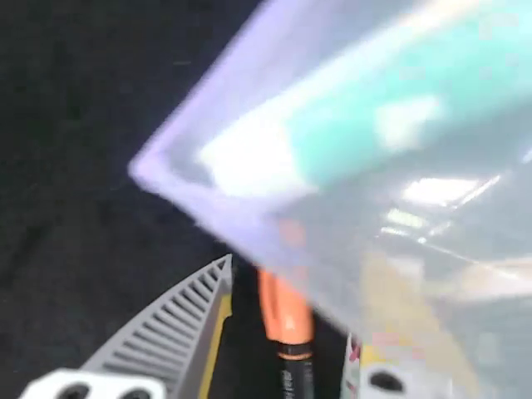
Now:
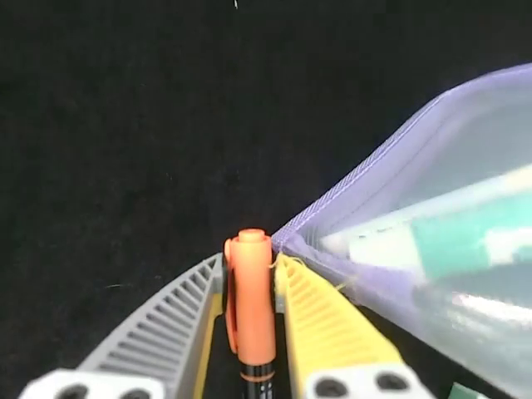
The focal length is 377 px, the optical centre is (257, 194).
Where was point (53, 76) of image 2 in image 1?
out of view
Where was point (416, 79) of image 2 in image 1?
out of view
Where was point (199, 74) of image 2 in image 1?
out of view
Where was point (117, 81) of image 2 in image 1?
out of view
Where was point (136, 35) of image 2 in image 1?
out of view
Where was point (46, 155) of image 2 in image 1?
out of view
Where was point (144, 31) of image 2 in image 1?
out of view
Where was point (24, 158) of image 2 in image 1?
out of view
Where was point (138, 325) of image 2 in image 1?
on the gripper
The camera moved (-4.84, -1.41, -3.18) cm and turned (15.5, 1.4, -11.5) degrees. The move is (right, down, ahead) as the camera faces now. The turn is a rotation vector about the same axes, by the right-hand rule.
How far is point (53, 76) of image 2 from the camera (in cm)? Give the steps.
Same point in image 1: out of view, so can't triangulate
Depth by eye: about 16.3 cm
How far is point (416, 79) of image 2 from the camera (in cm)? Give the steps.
Same point in image 1: out of view, so can't triangulate
Depth by eye: about 19.1 cm
